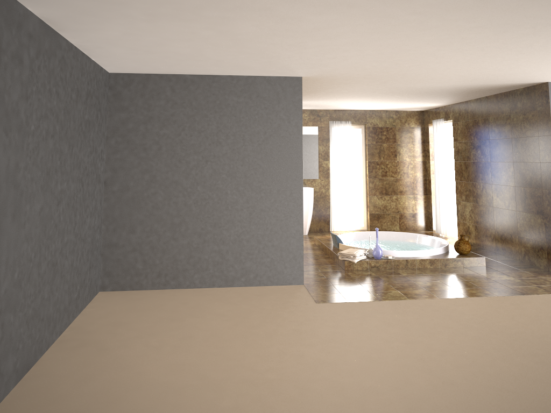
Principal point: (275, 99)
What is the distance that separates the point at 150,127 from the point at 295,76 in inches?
73.5

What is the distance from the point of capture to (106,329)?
4.08m

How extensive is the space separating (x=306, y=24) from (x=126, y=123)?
291cm

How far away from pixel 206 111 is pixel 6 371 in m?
3.24

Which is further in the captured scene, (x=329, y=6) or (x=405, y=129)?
(x=405, y=129)

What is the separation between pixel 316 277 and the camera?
230 inches

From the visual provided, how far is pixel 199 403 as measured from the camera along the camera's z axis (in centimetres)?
284

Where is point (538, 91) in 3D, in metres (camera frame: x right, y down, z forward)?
(3.62, -0.12, 6.41)

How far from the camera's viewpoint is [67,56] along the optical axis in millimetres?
4008

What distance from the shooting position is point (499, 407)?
110 inches

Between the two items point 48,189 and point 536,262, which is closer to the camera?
point 48,189

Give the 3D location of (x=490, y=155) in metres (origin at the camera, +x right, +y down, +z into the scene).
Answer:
(3.47, 0.90, 7.52)

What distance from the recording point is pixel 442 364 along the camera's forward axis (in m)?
3.37

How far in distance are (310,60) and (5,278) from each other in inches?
127

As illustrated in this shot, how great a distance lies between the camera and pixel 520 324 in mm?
4188

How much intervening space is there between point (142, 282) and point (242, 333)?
5.92ft

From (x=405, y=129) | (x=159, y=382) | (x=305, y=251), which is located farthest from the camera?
(x=405, y=129)

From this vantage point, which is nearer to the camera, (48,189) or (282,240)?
(48,189)

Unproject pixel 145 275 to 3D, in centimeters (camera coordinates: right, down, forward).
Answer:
(-149, 201, 530)

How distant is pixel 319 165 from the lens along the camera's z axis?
377 inches

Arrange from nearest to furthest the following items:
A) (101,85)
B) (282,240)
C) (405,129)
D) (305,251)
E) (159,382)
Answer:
(159,382) → (101,85) → (282,240) → (305,251) → (405,129)

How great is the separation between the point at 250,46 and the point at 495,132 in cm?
498

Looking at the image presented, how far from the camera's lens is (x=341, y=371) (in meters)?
3.27
